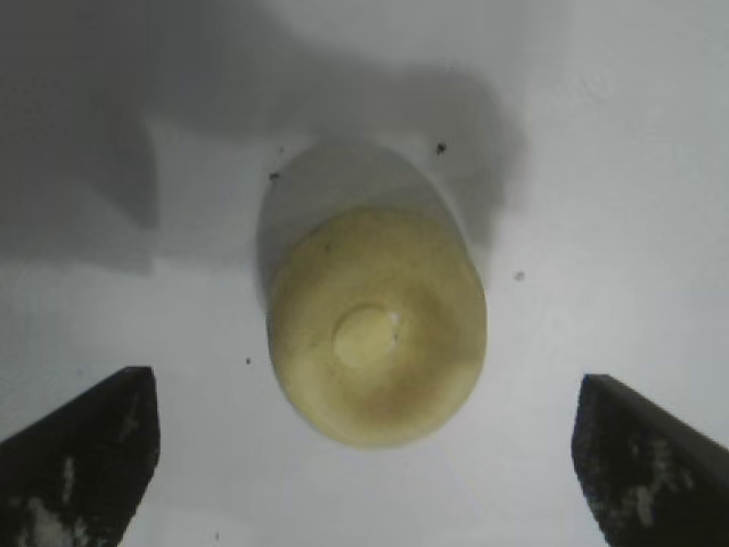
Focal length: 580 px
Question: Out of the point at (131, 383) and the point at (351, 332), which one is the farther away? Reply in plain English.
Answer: It's the point at (351, 332).

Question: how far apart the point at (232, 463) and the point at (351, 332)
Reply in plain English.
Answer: My estimate is 7.0 cm.

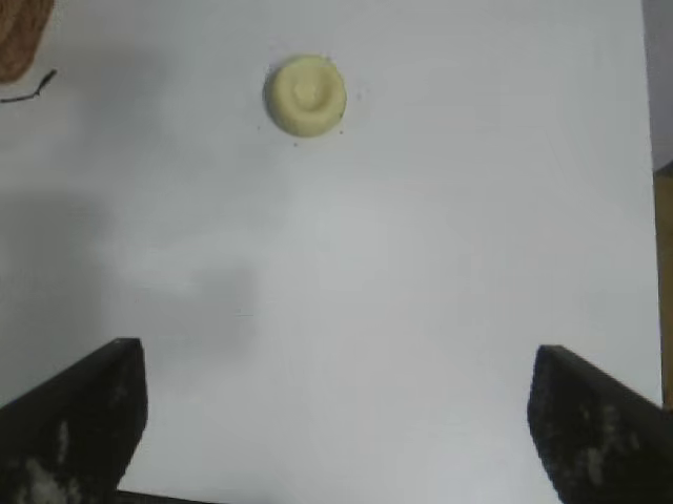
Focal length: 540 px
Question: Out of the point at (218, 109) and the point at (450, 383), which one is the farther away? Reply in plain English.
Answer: It's the point at (218, 109).

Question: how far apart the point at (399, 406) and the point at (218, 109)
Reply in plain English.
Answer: My estimate is 26.6 cm.

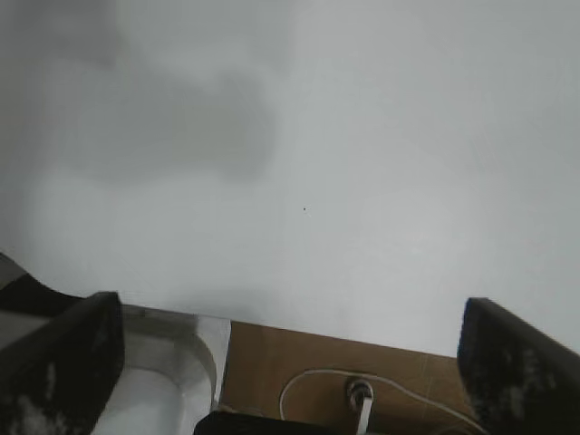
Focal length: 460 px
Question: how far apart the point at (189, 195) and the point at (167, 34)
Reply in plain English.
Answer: My estimate is 9.4 cm.

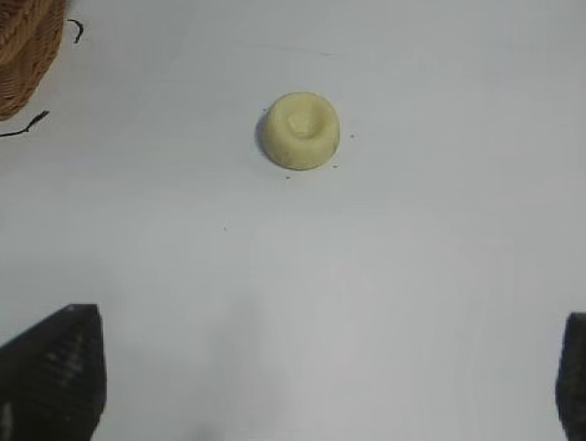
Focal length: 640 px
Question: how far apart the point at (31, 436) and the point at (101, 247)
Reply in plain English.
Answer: My estimate is 34.9 cm.

